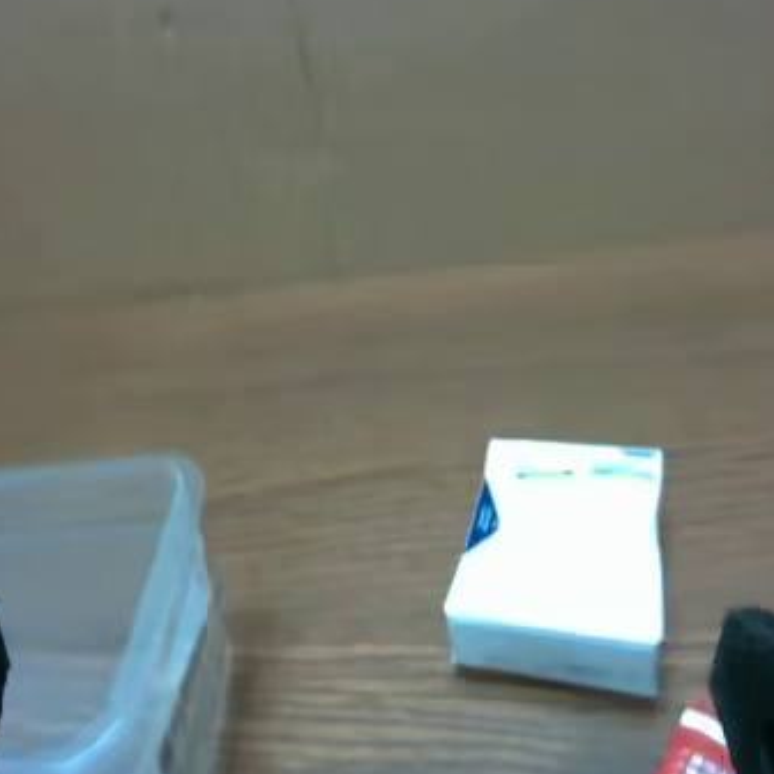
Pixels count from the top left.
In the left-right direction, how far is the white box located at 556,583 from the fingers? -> 8.1 centimeters to the right
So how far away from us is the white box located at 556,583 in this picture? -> 29.3 centimeters
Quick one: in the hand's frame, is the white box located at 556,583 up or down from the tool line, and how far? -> 12.5 centimeters down
